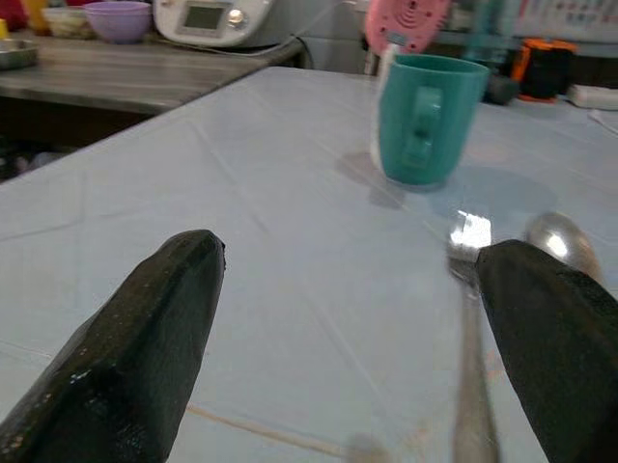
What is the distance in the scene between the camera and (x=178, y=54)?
0.822m

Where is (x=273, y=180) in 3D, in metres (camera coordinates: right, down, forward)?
(-0.029, -0.037, 0.319)

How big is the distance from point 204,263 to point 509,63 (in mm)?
720

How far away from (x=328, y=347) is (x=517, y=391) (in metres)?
0.102

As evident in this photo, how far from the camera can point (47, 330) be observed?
0.571 ft

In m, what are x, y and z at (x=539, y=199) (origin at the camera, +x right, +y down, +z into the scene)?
(0.187, -0.022, 0.315)

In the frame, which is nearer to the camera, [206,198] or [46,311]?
[46,311]

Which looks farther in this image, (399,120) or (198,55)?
(198,55)

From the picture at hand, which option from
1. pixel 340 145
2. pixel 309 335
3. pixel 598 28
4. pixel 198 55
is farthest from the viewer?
pixel 198 55

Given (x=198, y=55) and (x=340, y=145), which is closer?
(x=340, y=145)

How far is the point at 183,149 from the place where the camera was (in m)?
0.368

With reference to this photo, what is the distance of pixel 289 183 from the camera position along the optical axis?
315mm

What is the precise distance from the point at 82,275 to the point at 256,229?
0.102 meters

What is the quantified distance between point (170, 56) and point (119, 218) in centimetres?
66.1

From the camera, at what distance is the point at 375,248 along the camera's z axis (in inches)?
9.63

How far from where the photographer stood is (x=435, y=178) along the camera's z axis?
0.304 m

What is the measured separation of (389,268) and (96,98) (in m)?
0.492

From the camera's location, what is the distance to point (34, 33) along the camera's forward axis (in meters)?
0.972

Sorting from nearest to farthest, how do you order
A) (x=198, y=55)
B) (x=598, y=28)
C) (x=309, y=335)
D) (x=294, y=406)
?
(x=294, y=406), (x=309, y=335), (x=598, y=28), (x=198, y=55)

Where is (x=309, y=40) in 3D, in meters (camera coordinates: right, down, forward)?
(0.002, -0.512, 1.081)

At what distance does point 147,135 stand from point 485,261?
37.4cm

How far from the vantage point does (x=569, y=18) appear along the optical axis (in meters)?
0.621

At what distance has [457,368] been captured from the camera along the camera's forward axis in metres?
0.170
